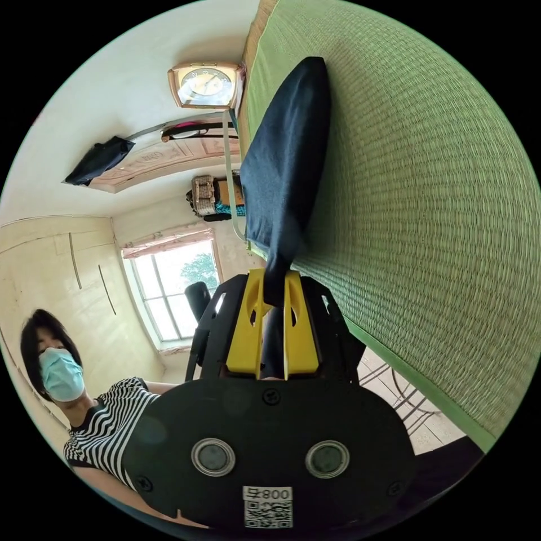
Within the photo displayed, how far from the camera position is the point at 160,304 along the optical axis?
10.365 ft

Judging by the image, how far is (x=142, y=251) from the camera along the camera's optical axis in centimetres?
255.9

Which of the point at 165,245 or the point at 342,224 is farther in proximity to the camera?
the point at 165,245

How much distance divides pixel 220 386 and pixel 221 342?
0.023 meters

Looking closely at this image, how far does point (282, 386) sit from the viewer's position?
0.155 ft

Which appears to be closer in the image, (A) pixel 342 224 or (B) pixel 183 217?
(A) pixel 342 224

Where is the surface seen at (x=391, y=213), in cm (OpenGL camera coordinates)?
(8.0, 4.2, -8.7)

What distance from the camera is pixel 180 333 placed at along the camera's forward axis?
3.489m

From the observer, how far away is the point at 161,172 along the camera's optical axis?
1.388 m

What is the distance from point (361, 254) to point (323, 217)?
2.58 inches

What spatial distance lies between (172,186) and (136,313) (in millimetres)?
2879

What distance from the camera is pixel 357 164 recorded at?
0.338 feet

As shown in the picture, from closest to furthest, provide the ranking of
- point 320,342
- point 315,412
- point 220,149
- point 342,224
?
1. point 315,412
2. point 320,342
3. point 342,224
4. point 220,149

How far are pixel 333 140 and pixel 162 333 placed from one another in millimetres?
4747

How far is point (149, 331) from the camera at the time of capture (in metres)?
3.038

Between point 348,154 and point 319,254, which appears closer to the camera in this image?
point 348,154

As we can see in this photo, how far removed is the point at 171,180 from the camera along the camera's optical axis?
1.660 m

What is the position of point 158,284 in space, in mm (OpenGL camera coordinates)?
(-2555, -220, -2998)

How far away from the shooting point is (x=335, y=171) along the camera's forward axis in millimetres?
129

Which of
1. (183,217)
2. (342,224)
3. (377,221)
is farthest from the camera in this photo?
(183,217)

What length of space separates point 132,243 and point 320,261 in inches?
144.50

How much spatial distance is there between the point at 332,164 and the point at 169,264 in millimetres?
3547

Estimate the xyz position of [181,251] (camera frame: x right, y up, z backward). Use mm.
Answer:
(-1828, 472, -2843)
